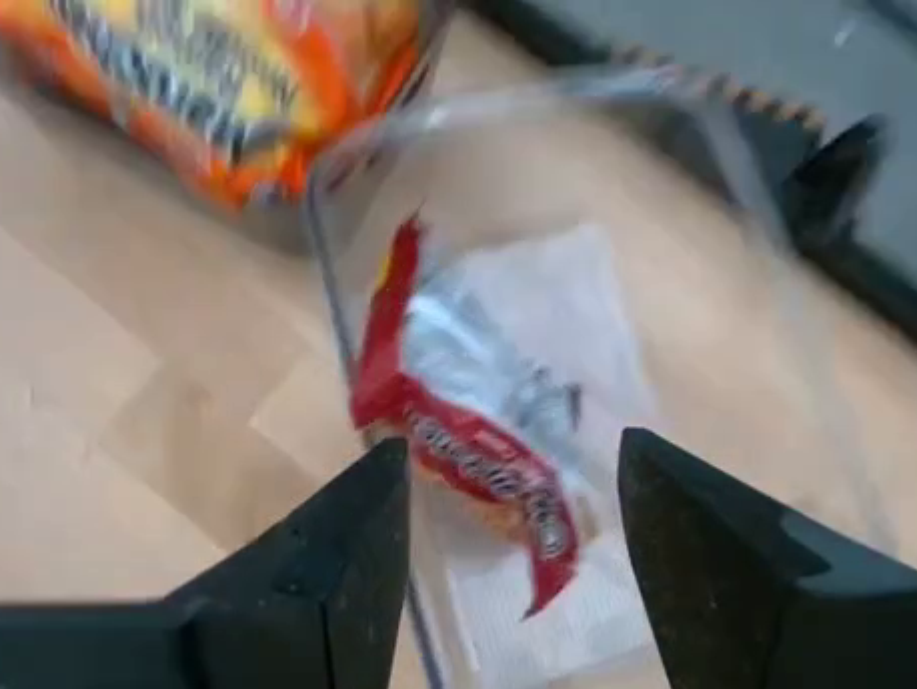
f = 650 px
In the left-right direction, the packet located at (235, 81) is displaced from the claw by 8.3 cm to the left.
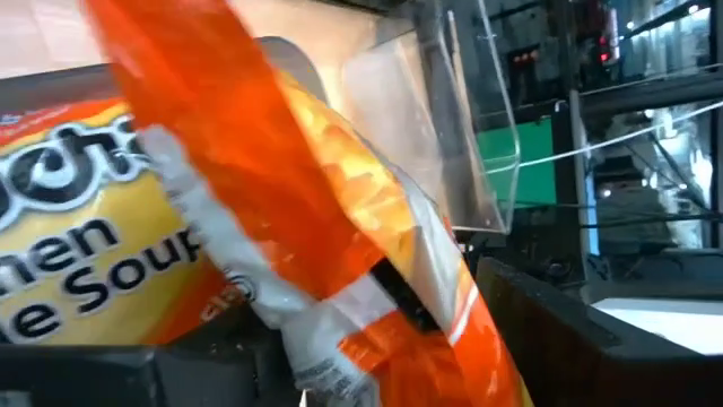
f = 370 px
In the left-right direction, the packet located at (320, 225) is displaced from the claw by 1.8 cm to the left.
